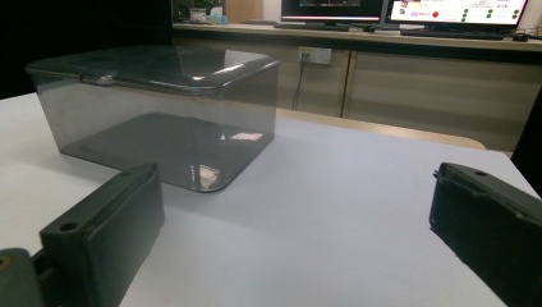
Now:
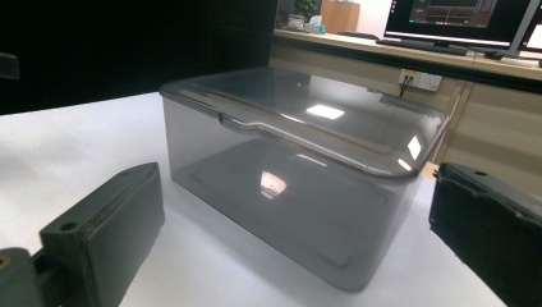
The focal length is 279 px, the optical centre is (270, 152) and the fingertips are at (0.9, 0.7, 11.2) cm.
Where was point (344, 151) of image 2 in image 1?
[174, 82]
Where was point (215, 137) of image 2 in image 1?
[92, 107]
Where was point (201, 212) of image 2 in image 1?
[90, 170]
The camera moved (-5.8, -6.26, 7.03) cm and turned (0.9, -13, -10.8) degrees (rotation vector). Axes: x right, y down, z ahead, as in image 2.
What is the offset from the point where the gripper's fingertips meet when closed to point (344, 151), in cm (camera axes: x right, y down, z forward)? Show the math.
Same point in image 1: (174, 82)
Lens distortion: small
Corrected for the turn = (174, 82) rotated by (-0.9, 13, 10.8) degrees = (254, 79)
Parallax in x = 254 − 344 = -90 px
Pixels from centre = 254 − 270 = -16 px
Depth = (focal length × move right − pixels from centre × move ahead) ÷ parallax = (279 × (-5.8) − (-16) × 7.03) ÷ (-90) = (-1618.2 − (-112.48)) ÷ (-90) = -1505.72 ÷ (-90) = 16.7 cm
Right of the camera = (x − centre x) × depth ÷ focal length = (344 − 270) × 16.7 ÷ 279 = 4.4 cm
Down from the camera = (y − centre y) × depth ÷ focal length = (151 − 152) × 16.7 ÷ 279 = -0.1 cm
Offset = (right, down, depth) − fingertips = (4.4, -0.1, 16.7) − (0.9, 0.7, 11.2) = (3.5, -0.8, 5.5) cm
Between the fingers? no
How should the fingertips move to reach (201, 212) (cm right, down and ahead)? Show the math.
Same point in image 1: (90, 170)
Lens distortion: small
Corrected for the turn = (90, 170) rotated by (-0.9, 13, 10.8) degrees = (169, 147)
Parallax in y = 147 − 212 = -65 px
Pixels from centre = 147 − 152 = -5 px
Depth = (focal length × move down − pixels from centre × move ahead) ÷ parallax = (279 × (-6.26) − (-5) × 7.03) ÷ (-65) = (-1746.54 − (-35.15)) ÷ (-65) = -1711.39 ÷ (-65) = 26.3 cm
Right of the camera = (x − centre x) × depth ÷ focal length = (201 − 270) × 26.3 ÷ 279 = -6.5 cm
Down from the camera = (y − centre y) × depth ÷ focal length = (212 − 152) × 26.3 ÷ 279 = 5.7 cm
Offset = (right, down, depth) − fingertips = (-6.5, 5.7, 26.3) − (0.9, 0.7, 11.2) = (-7.4, 5.0, 15.1) cm
Between the fingers? no
